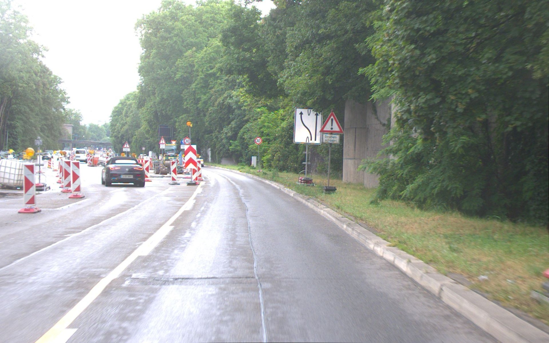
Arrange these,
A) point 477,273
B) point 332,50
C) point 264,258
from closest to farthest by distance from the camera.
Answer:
1. point 477,273
2. point 264,258
3. point 332,50

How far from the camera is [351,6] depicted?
41.1m

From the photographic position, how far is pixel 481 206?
22.8 m

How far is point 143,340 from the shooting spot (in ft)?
26.3

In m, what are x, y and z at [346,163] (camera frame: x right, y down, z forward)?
(4.05, -0.22, 53.34)

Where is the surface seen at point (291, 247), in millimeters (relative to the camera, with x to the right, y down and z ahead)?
(308, 1272, 15834)

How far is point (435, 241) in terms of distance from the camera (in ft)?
49.5

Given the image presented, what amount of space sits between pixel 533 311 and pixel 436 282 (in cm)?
239

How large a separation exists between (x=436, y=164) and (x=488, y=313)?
16255 millimetres

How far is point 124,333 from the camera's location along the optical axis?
8205 millimetres

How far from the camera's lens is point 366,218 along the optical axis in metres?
20.9

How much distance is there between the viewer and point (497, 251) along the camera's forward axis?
13490mm

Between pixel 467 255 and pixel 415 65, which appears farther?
pixel 415 65

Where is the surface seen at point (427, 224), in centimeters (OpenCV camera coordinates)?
(280, 101, 1775)

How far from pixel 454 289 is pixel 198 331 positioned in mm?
2988

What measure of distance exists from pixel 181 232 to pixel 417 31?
582cm

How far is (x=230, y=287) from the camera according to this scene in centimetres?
1097

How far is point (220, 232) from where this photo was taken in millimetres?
18737

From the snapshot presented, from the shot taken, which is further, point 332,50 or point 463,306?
point 332,50

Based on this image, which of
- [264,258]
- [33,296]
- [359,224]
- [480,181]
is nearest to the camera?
[33,296]

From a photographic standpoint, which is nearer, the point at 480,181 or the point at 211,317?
the point at 211,317

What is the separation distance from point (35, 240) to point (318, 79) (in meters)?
26.9

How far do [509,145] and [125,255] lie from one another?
48.1 feet
